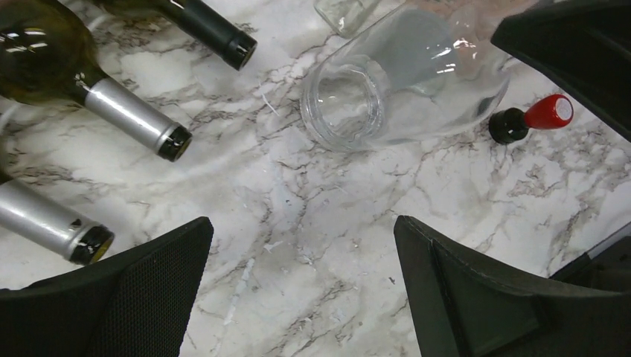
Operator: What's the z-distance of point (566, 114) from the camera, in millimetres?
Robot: 324
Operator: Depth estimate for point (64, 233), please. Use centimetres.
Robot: 20.3
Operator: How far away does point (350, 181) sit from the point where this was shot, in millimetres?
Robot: 328
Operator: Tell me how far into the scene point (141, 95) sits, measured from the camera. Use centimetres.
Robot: 27.7
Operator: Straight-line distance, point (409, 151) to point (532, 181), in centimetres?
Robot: 18.0
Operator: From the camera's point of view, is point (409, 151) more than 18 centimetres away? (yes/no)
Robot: yes
